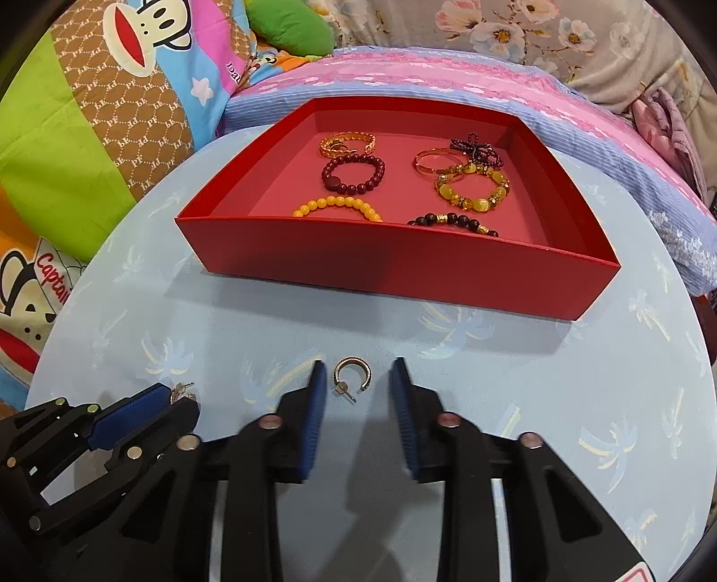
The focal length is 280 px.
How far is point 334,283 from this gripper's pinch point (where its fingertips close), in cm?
5.2

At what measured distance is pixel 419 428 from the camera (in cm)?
7.5

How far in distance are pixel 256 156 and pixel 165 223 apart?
0.385 ft

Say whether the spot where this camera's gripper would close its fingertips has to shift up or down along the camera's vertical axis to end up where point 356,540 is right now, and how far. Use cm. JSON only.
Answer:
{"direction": "down", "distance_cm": 6.3}

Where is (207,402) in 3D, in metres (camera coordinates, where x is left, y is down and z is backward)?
(0.079, 0.052, -0.121)

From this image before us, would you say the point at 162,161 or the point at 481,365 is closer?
the point at 481,365

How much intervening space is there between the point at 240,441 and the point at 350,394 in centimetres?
6.3

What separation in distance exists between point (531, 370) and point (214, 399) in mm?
163

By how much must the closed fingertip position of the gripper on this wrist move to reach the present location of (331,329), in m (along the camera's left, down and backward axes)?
(0.016, -0.022, -0.013)

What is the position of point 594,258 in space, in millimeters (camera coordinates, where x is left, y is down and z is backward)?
(-106, -19, -91)

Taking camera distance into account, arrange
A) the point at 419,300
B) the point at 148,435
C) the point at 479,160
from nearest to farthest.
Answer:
the point at 148,435 < the point at 419,300 < the point at 479,160

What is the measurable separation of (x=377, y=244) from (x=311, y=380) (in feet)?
0.207

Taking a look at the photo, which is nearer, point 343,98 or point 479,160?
point 479,160

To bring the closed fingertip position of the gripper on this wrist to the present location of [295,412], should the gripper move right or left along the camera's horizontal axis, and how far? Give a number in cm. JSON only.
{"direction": "left", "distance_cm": 2.3}

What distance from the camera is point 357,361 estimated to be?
128mm

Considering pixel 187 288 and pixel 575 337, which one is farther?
pixel 187 288

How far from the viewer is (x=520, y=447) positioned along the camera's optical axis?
61 mm

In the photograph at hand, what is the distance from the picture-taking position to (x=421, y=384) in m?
0.122

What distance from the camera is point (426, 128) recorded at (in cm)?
26.6

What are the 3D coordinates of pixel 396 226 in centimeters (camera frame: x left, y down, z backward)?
(-1.5, -3.0, -10.8)

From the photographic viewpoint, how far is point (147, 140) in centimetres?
24.9

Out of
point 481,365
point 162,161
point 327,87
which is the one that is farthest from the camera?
point 327,87

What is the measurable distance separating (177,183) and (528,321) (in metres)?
0.384

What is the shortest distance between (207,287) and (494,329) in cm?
17.7

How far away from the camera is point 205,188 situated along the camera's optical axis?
0.482 ft

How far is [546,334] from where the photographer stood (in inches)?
5.10

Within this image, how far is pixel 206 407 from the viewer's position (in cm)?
12.0
